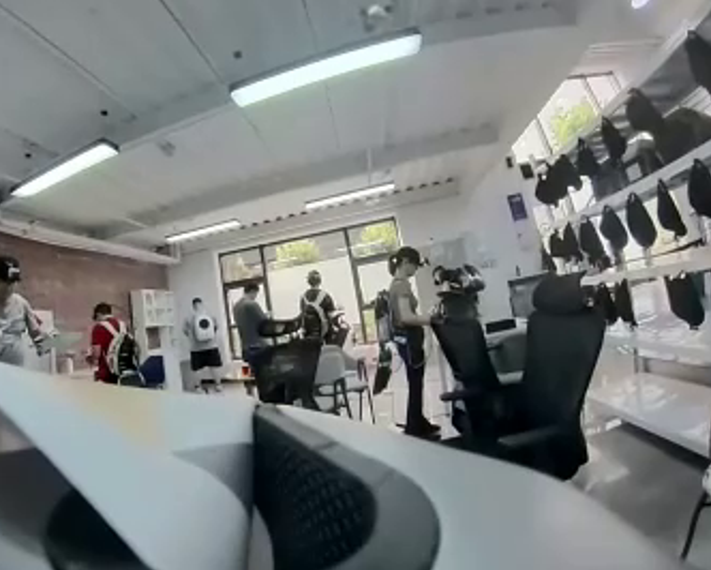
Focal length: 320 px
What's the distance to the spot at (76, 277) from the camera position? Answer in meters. About 3.474 meters.
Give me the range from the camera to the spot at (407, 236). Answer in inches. About 201.8 inches.
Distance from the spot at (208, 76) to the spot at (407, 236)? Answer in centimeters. About 383.2 centimeters.
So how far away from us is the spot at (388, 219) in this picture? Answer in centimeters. About 506.4 centimeters.
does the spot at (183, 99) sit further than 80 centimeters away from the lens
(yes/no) Yes.
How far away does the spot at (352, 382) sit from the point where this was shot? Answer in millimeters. About 2963 millimeters.
